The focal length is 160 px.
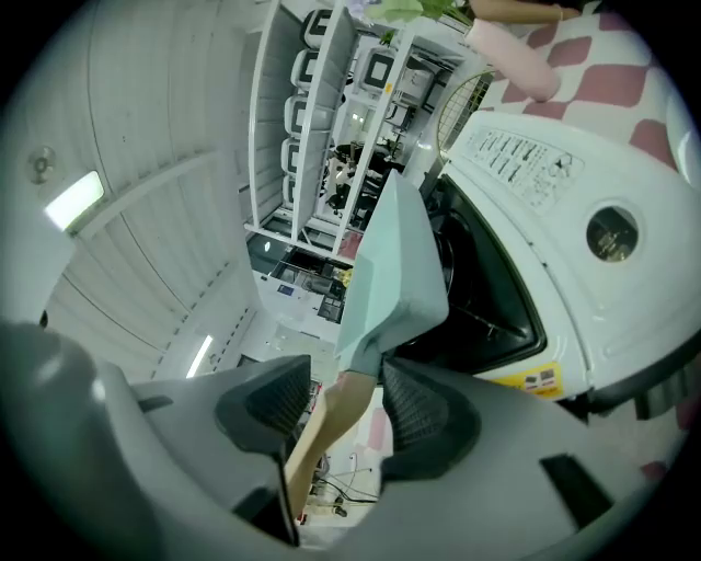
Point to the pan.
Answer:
[393, 275]

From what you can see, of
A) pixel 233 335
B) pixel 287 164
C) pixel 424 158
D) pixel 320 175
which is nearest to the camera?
pixel 424 158

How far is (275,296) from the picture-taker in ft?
14.92

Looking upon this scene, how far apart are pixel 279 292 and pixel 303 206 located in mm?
3803

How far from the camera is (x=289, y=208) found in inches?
76.15

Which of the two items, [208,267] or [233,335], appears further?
[233,335]

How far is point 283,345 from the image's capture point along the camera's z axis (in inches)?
152.78

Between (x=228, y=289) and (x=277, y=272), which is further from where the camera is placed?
(x=277, y=272)

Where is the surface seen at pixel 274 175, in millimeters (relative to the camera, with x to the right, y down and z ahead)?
(-733, -1011, 1379)

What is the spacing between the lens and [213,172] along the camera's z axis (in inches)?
57.94

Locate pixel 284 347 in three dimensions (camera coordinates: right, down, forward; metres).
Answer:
(-1.654, 1.730, 3.857)

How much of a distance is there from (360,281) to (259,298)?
4.44 meters

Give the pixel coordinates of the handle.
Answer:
(330, 422)

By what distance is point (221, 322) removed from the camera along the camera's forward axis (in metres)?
2.85

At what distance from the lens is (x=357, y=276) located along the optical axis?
263 mm

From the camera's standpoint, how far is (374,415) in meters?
0.29

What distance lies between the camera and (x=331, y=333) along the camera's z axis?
433.0 cm

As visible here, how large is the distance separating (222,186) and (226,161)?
33.6 cm

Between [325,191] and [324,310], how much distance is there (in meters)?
3.62
